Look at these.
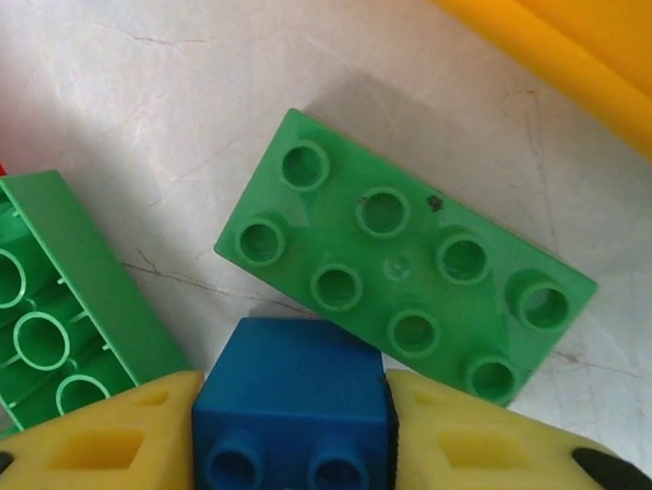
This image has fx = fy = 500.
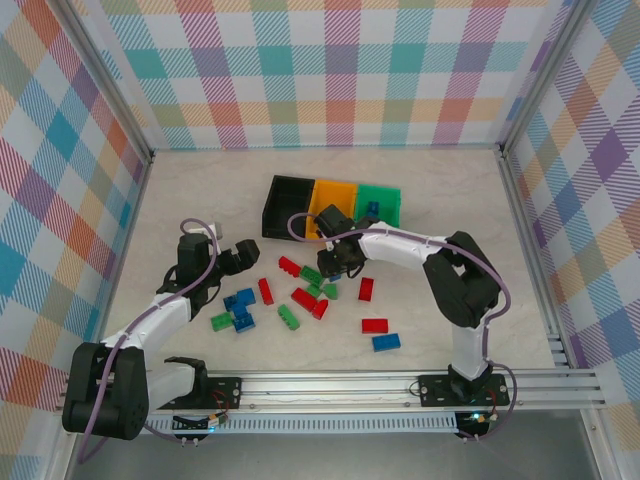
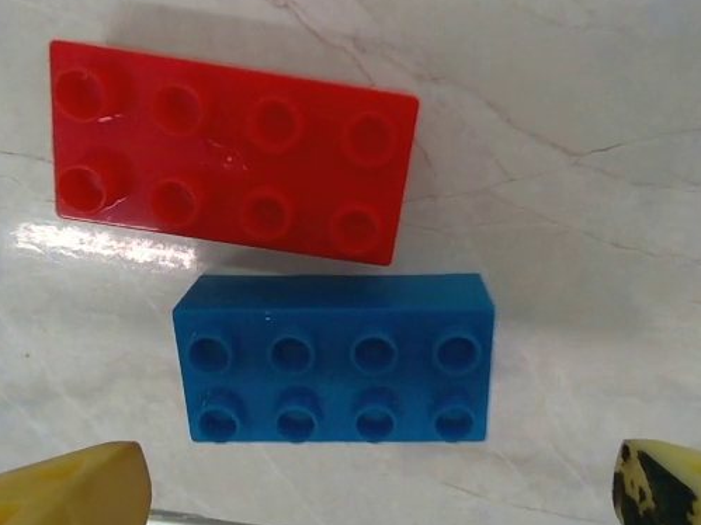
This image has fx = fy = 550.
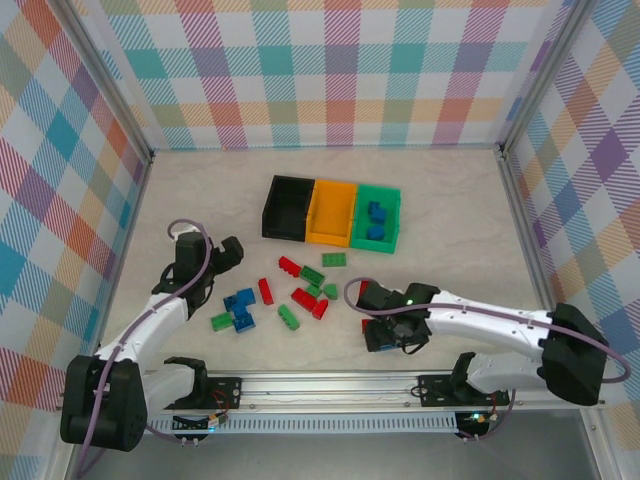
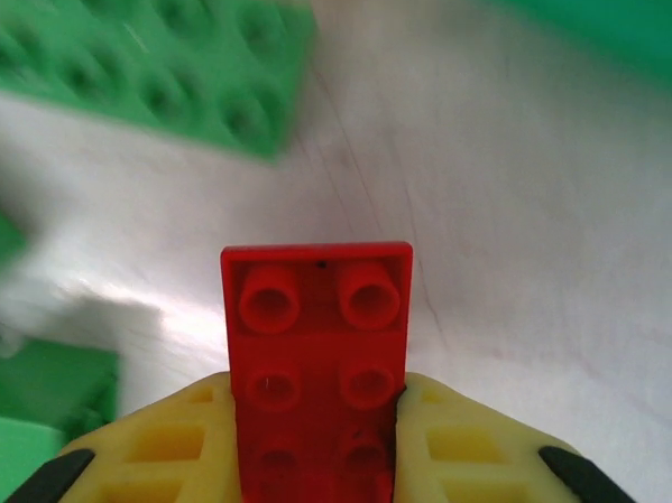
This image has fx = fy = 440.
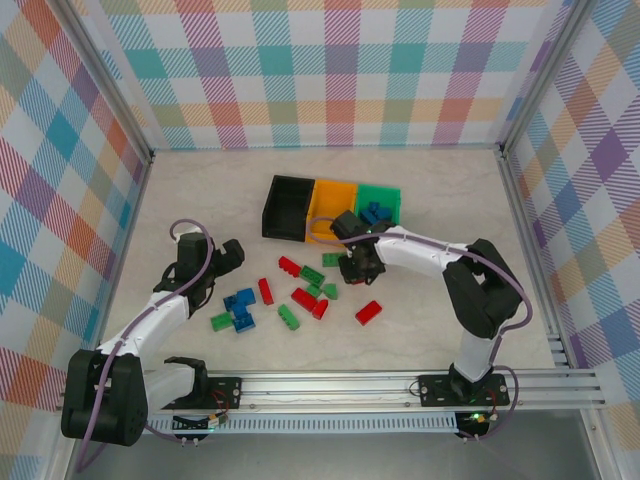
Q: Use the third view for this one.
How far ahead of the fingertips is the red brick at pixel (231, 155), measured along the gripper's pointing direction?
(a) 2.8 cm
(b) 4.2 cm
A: a
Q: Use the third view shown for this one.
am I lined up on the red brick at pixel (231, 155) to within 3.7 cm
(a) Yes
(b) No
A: b
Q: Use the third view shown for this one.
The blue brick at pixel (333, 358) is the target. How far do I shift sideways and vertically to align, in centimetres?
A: 0.9 cm to the left, 0.6 cm up
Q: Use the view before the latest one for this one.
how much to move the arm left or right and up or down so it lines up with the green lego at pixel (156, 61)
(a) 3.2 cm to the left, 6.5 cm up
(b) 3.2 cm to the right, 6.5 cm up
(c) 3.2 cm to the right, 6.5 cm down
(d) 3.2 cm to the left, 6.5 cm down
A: a
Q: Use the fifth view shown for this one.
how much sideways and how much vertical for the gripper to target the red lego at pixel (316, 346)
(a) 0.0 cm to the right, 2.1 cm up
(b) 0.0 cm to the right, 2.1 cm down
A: a
